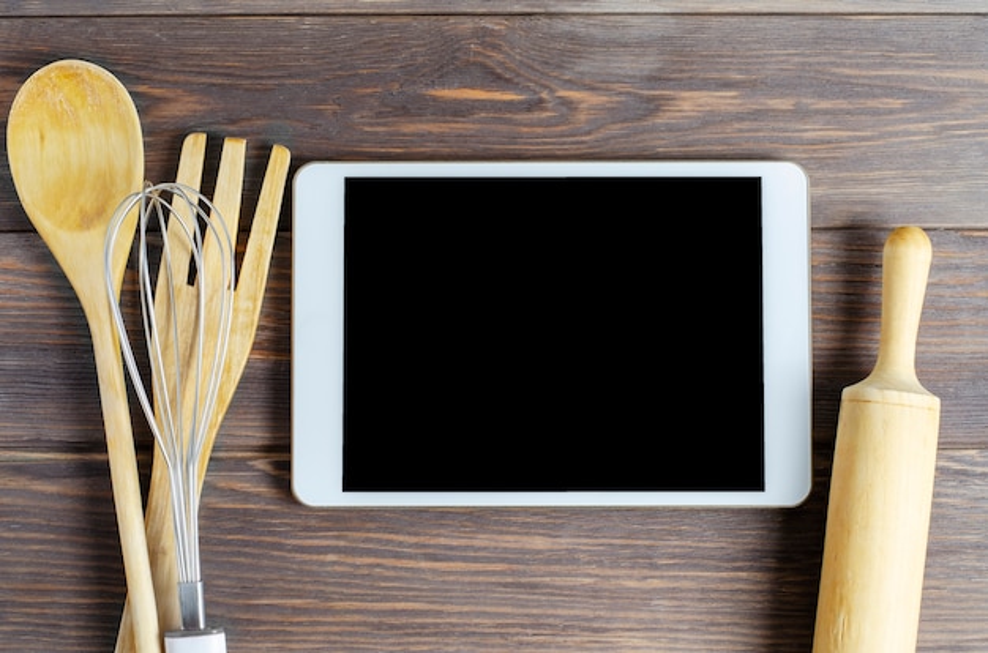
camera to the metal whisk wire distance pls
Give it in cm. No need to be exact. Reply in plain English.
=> The camera is separated from the metal whisk wire by 54 centimetres.
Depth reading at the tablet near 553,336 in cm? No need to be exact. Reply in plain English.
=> The tablet near 553,336 has a depth from the camera of 54 centimetres.
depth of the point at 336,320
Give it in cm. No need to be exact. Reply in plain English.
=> In this image, the depth of the point at 336,320 is roughly 55 centimetres.
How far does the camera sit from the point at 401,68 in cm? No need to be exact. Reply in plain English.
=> From the lens, the point at 401,68 is about 56 centimetres away.
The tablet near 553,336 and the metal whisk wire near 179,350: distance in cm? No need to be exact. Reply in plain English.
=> The tablet near 553,336 and the metal whisk wire near 179,350 are 14 centimetres apart.
